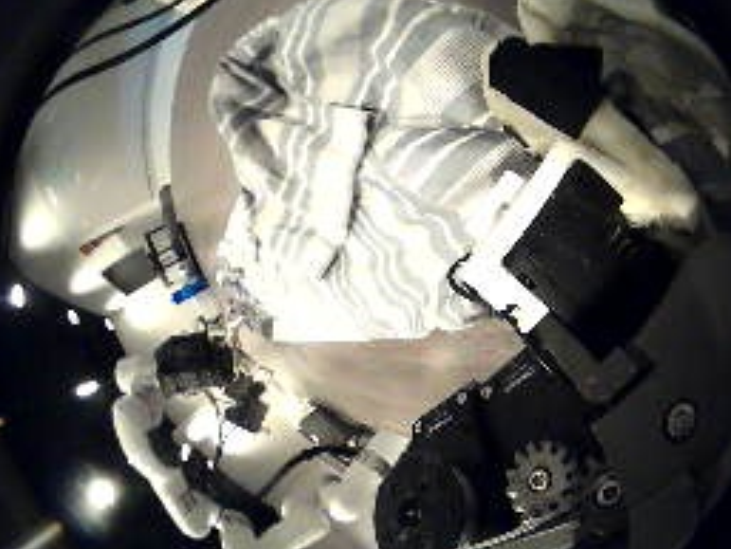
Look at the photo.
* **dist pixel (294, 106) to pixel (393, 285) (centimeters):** 18.9
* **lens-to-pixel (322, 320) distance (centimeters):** 29.4
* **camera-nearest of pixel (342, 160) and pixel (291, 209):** pixel (342, 160)
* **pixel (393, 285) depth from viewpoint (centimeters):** 18.3
